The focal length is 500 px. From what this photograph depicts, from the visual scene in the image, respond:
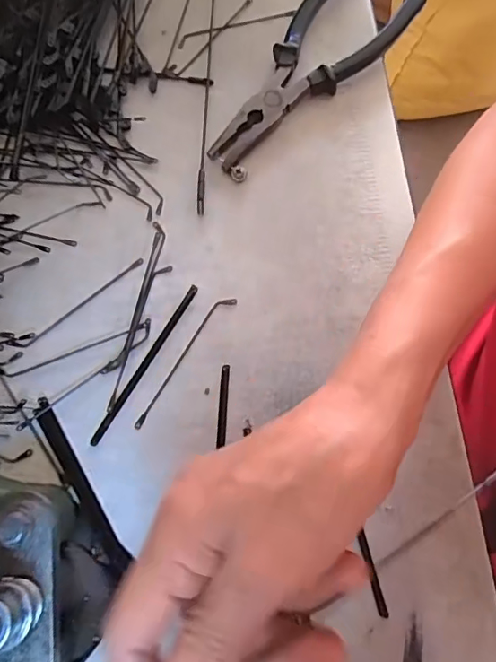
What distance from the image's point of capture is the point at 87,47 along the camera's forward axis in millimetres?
308

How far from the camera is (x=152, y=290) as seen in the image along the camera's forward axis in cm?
29.4

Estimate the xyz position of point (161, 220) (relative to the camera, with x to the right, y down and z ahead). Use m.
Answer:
(-0.053, -0.069, 0.302)

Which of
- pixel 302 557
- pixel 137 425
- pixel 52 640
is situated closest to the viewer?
pixel 302 557

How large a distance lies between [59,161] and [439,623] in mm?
330

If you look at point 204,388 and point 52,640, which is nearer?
point 52,640

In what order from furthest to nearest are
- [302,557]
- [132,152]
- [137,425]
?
[132,152] > [137,425] > [302,557]

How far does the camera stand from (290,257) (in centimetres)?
29.7

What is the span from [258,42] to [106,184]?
0.145m

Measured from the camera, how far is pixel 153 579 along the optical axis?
0.176 meters

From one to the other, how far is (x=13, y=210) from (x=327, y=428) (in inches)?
9.41

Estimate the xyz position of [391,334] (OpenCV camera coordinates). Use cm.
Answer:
(5.5, 0.0, 19.2)

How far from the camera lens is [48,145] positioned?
0.310 metres

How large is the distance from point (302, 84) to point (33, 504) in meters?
0.276

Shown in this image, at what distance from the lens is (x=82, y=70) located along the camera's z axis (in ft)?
1.000

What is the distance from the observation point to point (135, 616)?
177mm

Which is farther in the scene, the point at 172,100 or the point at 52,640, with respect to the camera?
the point at 172,100

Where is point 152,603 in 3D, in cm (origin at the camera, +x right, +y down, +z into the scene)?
(-3.1, 8.7, 17.7)

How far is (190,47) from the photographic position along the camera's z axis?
32.3cm

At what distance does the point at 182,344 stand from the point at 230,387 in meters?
0.036

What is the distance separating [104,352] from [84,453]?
0.053 meters

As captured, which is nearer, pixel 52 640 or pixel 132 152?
pixel 52 640

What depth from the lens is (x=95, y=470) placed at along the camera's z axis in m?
0.276
